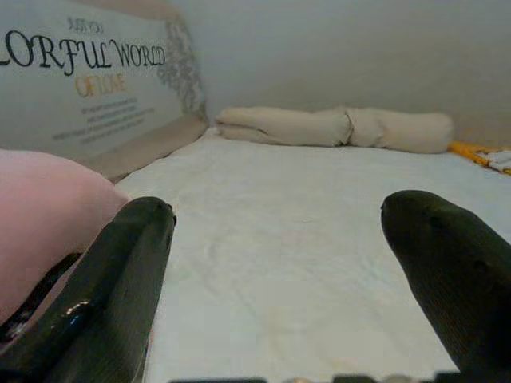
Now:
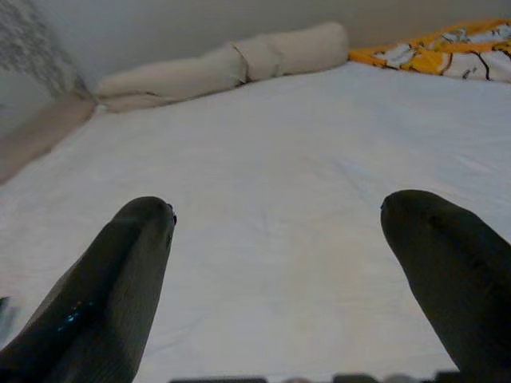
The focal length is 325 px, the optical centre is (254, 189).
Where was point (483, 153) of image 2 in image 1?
out of view
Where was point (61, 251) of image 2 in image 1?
[193, 236]
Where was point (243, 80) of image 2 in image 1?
[344, 142]
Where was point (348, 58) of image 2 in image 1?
[448, 149]
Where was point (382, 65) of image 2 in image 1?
[484, 164]
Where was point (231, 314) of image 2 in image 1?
[343, 329]
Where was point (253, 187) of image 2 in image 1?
[356, 236]
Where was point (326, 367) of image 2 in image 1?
out of view
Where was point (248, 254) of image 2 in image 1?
[355, 288]
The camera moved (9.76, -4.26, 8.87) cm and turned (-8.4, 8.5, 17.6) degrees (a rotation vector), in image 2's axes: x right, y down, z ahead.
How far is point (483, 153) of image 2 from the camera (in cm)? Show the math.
In image 1: out of view, so can't triangulate
Depth ≈ 46.3 cm
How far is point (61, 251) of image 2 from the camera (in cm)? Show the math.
In image 1: (193, 236)
Lens distortion: small
Corrected for the turn = (193, 236) rotated by (8.4, -8.5, -17.6) degrees = (154, 214)
Parallax in x = 154 - 61 = 93 px
Pixels from centre = 154 - 254 = -100 px
Depth = (focal length × move right - pixels from centre × move ahead) / parallax = (325 × 9.76 - (-100) × 8.87) / 93 = (3172 - (-887)) / 93 = 4059 / 93 = 43.6 cm
